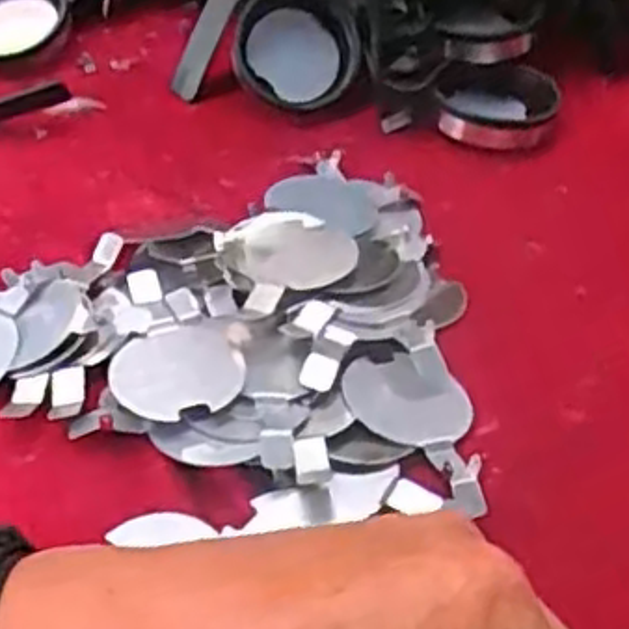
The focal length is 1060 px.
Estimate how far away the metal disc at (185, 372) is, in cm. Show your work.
Edges: (107, 372), (246, 372)
True size: about 5.8 cm
Size in pixels = 246 - 107 = 139 px
Distance = focal length * true size / size in pixels = 1060 * 5.8 / 139 = 44.2 cm
